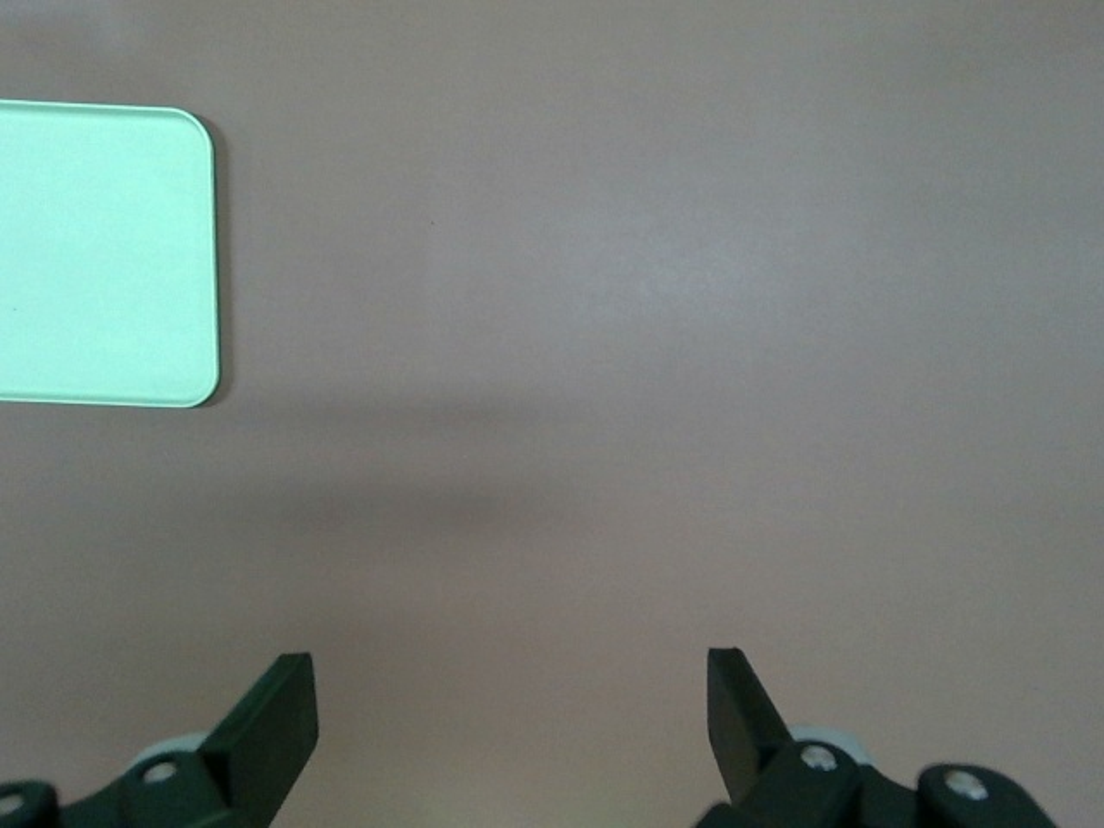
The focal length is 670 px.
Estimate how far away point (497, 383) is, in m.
0.624
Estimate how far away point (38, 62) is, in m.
0.584
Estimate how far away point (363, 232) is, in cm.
60.5
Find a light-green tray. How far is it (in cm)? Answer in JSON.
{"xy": [109, 280], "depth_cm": 60.8}
